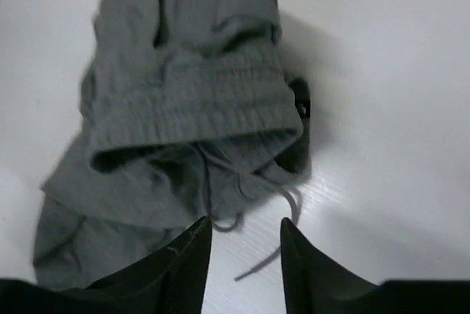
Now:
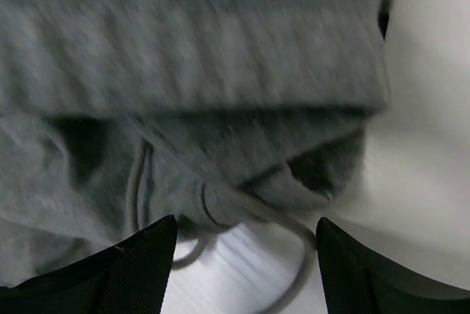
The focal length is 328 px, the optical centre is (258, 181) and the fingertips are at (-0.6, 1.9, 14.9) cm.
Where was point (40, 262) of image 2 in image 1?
[148, 245]
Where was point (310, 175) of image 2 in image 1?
[286, 164]
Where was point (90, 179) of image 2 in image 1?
[180, 191]
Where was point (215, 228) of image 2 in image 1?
[248, 201]
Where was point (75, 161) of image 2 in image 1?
[173, 183]
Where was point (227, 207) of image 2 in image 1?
[252, 188]
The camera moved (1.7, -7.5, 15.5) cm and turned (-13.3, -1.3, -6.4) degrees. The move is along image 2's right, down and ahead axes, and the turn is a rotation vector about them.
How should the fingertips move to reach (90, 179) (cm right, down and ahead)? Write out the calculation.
In image 1: (180, 191)
Lens distortion: small
Corrected for the turn = (180, 191) rotated by (13.3, 1.3, 6.4) degrees = (190, 106)
Shift in x = 190 - 90 = 100 px
Pixels from centre = 190 - 258 = -68 px
Depth = (focal length · move right - pixels from centre · move ahead) / shift = (328 · 1.7 - (-68) · 15.5) / 100 = (557.6 - (-1054)) / 100 = 1611.6 / 100 = 16.1 cm
Right of the camera = (x - centre x) · depth / focal length = (90 - 258) · 16.1 / 328 = -8.2 cm
Down from the camera = (y - centre y) · depth / focal length = (179 - 181) · 16.1 / 328 = -0.1 cm
From the fingertips = (right, down, depth) - fingertips = (-8.2, -0.1, 16.1) - (-0.6, 1.9, 14.9) = (-7.6, -2.0, 1.2) cm
If I closed now, would that point be between the fingertips? no
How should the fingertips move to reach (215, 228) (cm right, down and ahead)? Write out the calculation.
In image 1: (248, 201)
Lens distortion: small
Corrected for the turn = (248, 201) rotated by (13.3, 1.3, 6.4) degrees = (257, 124)
Shift in y = 124 - 228 = -104 px
Pixels from centre = 124 - 181 = -57 px
Depth = (focal length · move down - pixels from centre · move ahead) / shift = (328 · (-7.5) - (-57) · 15.5) / (-104) = (-2460 - (-883.5)) / (-104) = -1576.5 / (-104) = 15.2 cm
Right of the camera = (x - centre x) · depth / focal length = (215 - 258) · 15.2 / 328 = -2.0 cm
Down from the camera = (y - centre y) · depth / focal length = (228 - 181) · 15.2 / 328 = 2.2 cm
From the fingertips = (right, down, depth) - fingertips = (-2.0, 2.2, 15.2) - (-0.6, 1.9, 14.9) = (-1.4, 0.3, 0.3) cm
If I closed now, would that point be between the fingertips? yes
